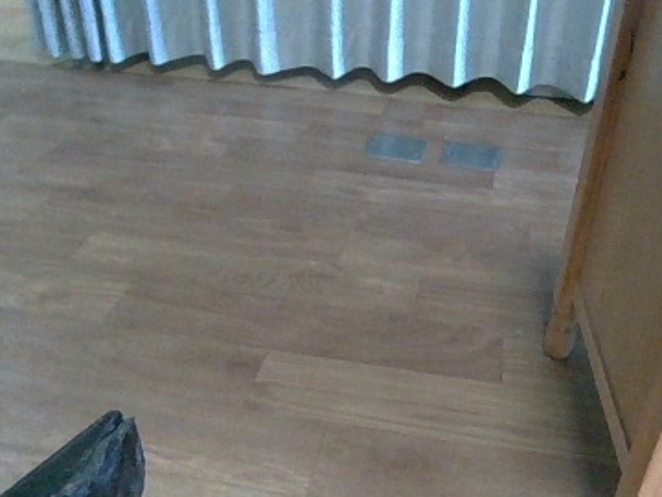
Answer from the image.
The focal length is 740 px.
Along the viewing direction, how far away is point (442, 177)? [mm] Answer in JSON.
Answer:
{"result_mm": 1507}
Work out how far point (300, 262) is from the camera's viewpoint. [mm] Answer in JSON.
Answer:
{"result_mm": 1205}
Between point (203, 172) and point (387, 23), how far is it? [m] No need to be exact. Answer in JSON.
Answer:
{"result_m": 0.67}
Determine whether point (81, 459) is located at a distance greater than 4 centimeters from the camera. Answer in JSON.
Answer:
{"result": true}
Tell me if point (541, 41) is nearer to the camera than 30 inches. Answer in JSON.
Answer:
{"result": false}
